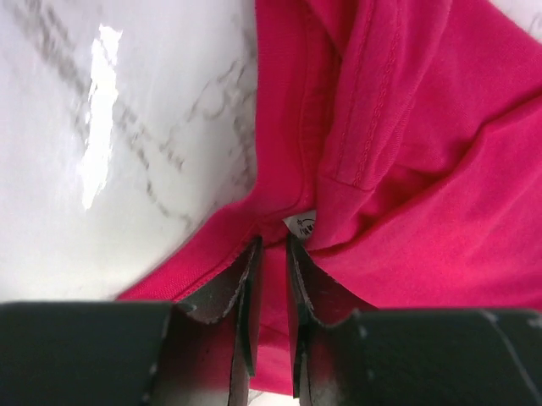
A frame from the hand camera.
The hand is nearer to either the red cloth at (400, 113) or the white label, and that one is the white label.
